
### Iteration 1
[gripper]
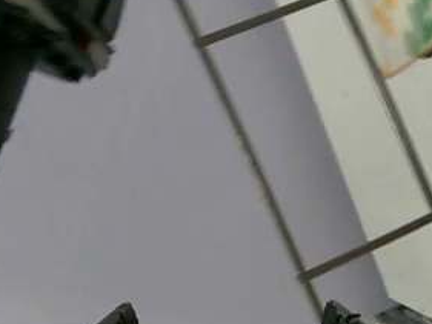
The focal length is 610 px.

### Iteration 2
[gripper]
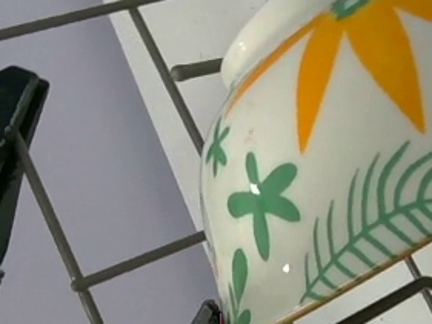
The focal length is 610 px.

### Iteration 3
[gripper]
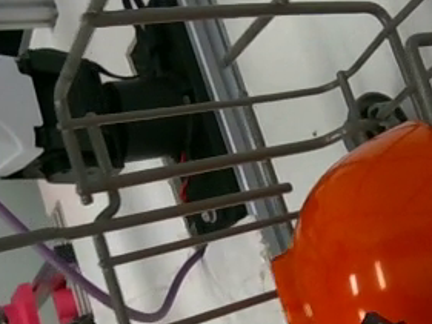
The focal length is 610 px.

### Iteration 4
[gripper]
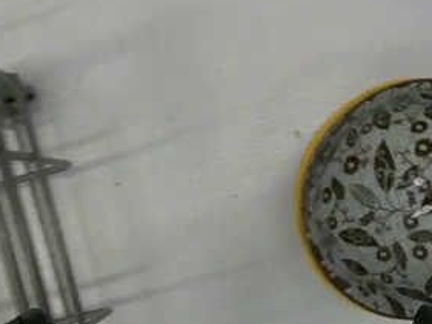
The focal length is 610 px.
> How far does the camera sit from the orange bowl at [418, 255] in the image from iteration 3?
15.4 centimetres
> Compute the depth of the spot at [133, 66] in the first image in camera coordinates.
63.4 centimetres
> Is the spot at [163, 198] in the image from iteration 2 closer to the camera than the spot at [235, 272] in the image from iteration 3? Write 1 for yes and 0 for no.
0
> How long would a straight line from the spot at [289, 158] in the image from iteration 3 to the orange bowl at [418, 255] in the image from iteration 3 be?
24.0 centimetres
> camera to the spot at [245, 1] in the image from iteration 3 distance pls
41.8 centimetres
